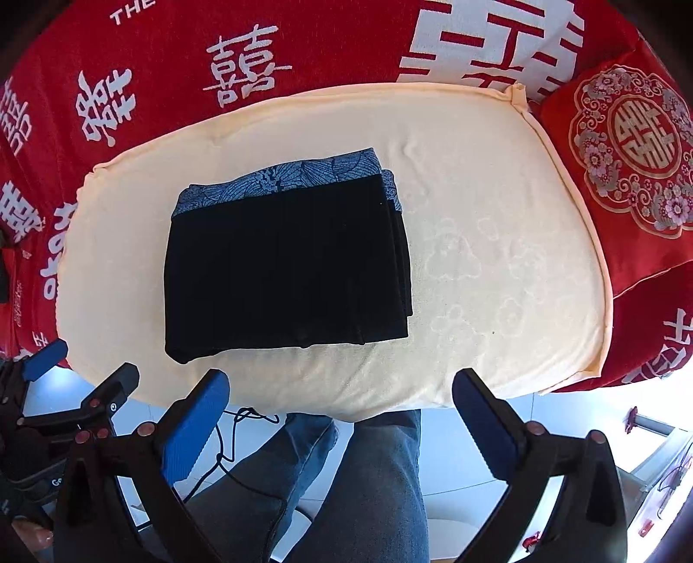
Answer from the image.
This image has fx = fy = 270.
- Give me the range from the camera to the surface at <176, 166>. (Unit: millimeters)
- Maybe 401 mm.
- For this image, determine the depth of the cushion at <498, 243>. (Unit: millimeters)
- Its depth is about 300 mm.
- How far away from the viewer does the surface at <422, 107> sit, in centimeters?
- Approximately 35.3 cm.
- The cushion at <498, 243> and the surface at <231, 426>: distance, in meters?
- Straight line: 0.970 m.
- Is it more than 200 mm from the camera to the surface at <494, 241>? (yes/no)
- yes
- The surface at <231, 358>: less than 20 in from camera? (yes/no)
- yes
